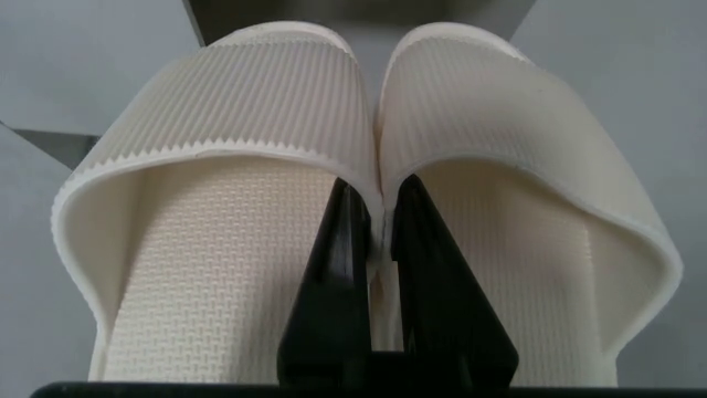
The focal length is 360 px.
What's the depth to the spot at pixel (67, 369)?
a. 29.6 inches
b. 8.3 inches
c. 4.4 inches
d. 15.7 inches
d

